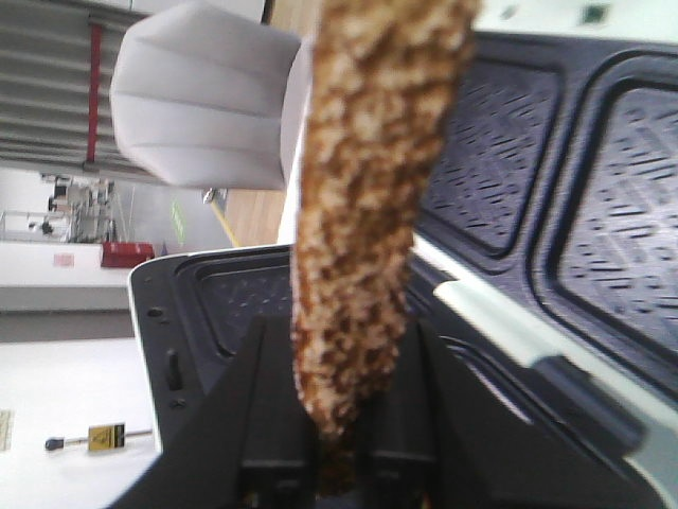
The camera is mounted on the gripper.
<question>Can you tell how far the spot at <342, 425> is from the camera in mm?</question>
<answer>85</answer>
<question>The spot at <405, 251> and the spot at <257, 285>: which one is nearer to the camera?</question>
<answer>spot at <405, 251></answer>
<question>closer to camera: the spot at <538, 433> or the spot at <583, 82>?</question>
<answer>spot at <538, 433></answer>
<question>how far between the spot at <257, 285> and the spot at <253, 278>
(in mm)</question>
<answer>9</answer>
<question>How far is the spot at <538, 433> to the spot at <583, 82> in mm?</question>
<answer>213</answer>
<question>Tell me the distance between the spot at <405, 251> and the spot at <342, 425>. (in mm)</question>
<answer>33</answer>
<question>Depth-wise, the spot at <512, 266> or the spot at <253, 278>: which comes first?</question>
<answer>spot at <512, 266></answer>
